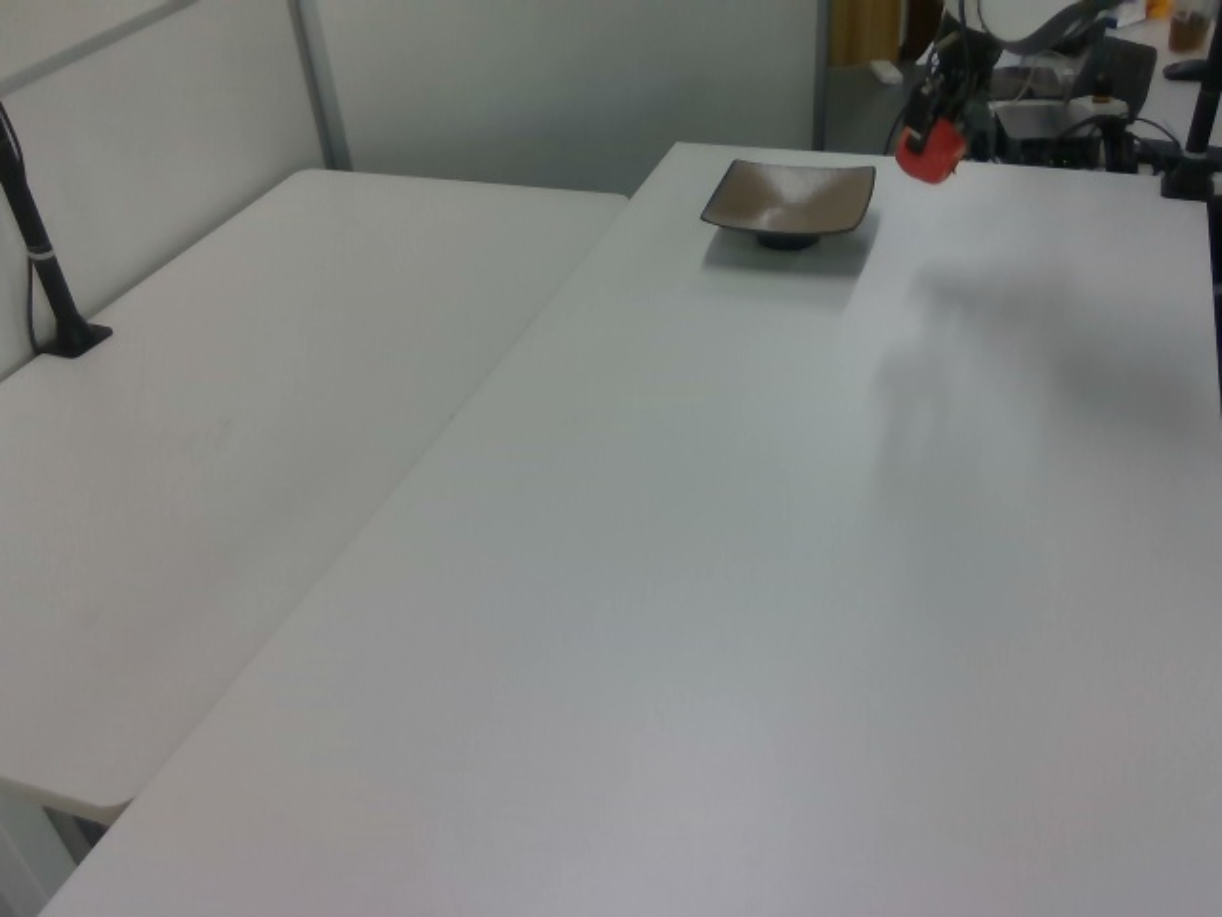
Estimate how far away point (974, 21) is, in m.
1.22
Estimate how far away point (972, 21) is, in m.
1.22
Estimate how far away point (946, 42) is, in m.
1.27
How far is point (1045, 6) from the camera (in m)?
1.06
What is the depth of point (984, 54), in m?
1.26
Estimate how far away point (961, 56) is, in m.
1.26
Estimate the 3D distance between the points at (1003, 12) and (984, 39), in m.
0.17
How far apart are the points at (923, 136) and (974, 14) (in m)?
0.17
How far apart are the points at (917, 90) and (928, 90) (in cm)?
1.2
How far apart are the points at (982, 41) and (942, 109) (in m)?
0.10
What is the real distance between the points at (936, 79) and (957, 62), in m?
0.03
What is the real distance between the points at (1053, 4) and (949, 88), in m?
0.26
